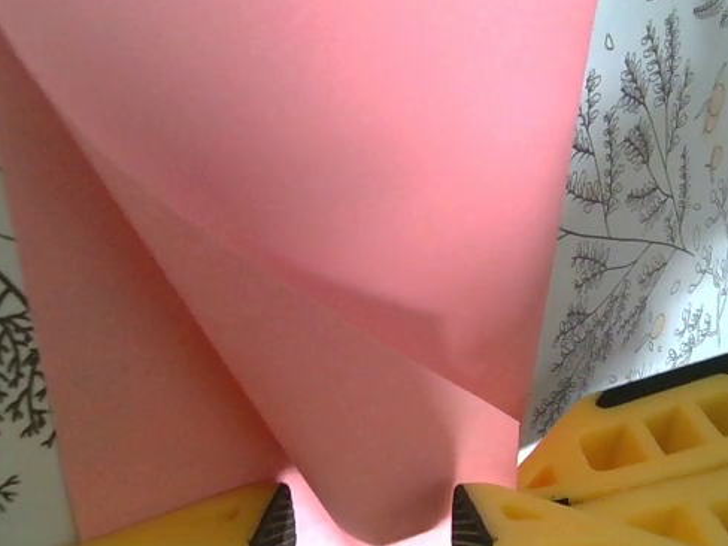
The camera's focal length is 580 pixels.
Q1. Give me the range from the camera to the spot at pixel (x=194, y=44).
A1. 63 millimetres.

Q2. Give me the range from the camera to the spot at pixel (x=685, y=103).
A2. 154 millimetres.

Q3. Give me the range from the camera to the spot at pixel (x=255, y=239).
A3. 75 millimetres.

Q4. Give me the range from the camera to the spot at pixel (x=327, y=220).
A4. 82 millimetres.

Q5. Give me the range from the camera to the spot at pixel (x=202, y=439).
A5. 78 millimetres.

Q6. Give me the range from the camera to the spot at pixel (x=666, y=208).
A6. 165 millimetres.

